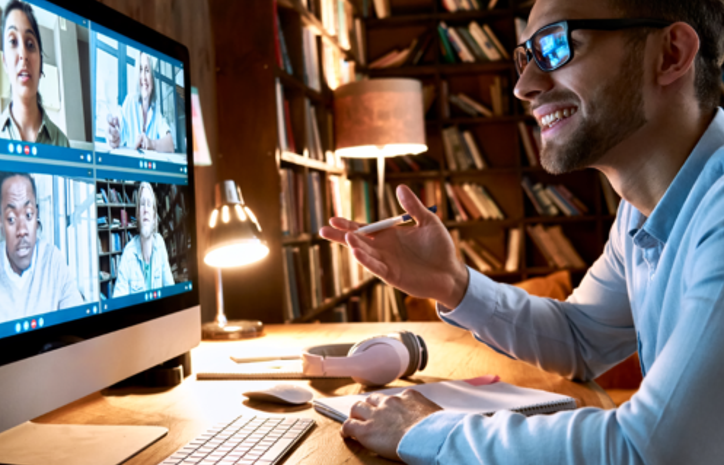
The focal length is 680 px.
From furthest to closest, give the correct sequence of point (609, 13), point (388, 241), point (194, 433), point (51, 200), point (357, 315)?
point (357, 315) > point (388, 241) > point (609, 13) > point (194, 433) > point (51, 200)

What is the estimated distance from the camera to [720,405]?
1.98ft

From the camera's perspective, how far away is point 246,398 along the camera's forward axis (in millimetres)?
1087

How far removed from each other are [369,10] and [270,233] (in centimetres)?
243

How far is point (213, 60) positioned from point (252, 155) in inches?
14.3

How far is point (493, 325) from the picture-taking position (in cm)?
128

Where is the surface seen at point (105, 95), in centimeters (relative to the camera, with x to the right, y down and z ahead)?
(-34, -18, 90)

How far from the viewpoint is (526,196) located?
4232mm

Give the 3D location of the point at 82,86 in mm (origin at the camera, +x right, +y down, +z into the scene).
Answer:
(-351, -183, 845)

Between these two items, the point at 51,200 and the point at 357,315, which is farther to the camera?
the point at 357,315

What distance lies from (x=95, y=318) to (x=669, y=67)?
3.02 ft

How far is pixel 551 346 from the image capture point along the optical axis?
126 cm

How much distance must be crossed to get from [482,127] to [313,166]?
182cm

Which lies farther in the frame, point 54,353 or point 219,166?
point 219,166

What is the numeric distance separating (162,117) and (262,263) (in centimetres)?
140

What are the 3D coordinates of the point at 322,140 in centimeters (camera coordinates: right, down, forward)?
(-19, -43, 319)

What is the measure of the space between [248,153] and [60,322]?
5.30 feet

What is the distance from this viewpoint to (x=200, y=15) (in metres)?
2.26

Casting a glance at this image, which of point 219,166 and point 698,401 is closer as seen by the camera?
point 698,401

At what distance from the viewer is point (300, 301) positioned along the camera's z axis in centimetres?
268

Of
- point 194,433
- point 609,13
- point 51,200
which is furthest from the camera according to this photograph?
point 609,13

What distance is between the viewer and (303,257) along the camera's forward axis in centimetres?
284

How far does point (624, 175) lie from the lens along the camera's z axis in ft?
3.72
